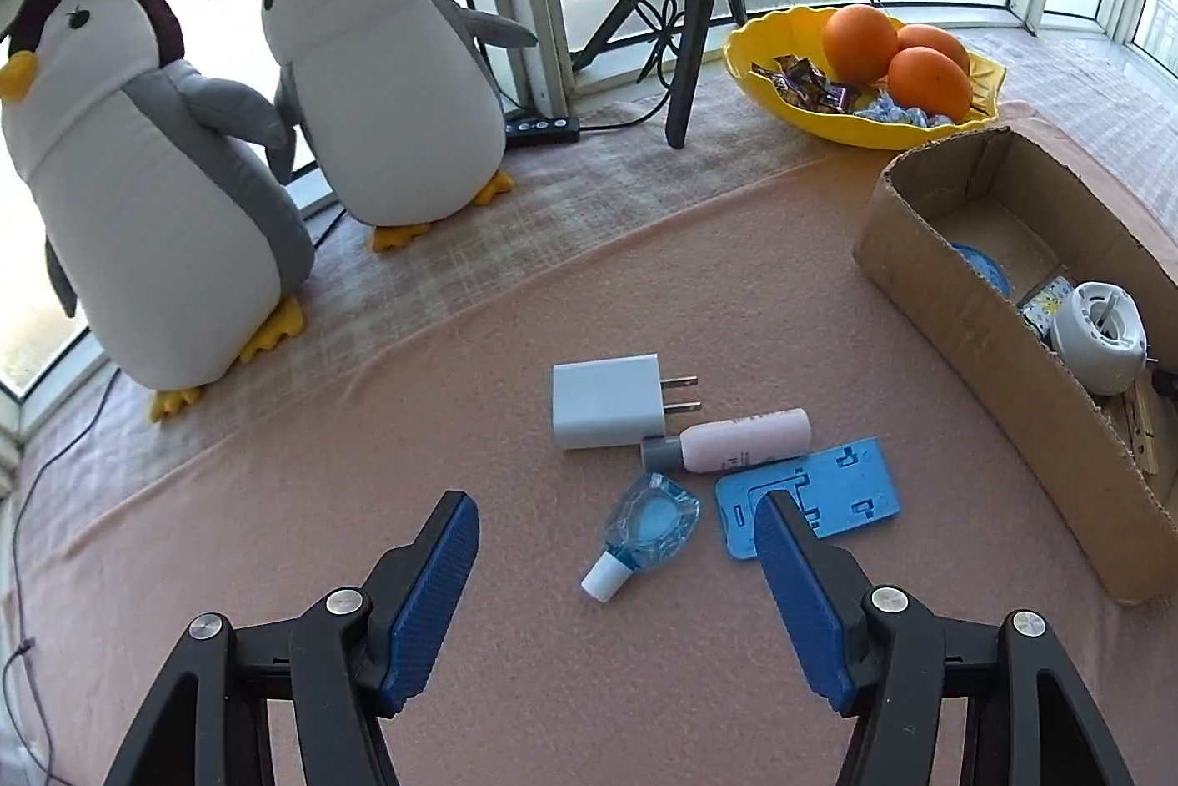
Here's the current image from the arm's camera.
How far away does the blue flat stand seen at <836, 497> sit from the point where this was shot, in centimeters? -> 19.5 cm.
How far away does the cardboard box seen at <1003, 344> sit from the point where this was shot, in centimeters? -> 17.7 cm.
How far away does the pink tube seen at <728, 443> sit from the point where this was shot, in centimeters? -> 20.2 cm.
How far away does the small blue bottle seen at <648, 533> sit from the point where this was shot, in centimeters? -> 18.8 cm.
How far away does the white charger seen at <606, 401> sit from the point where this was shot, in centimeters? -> 21.1 cm.
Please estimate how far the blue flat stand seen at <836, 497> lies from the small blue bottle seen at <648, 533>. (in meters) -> 0.080 m.
